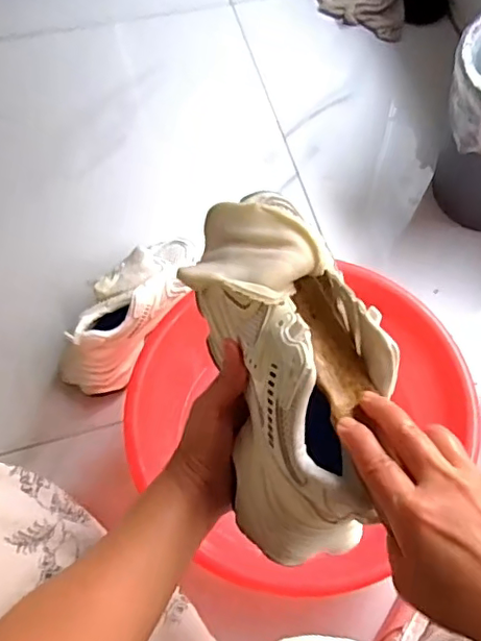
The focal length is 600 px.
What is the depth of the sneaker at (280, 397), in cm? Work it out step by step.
Opposite edges: (259, 192), (341, 554)
True size parallel to the image plane ≈ 25.3 cm
Apparent size = √((341 − 259)² + (554 − 192)²) = 371 px
Depth = focal length × true size / apparent size = 600 × 25.3 / 371 = 40.9 cm
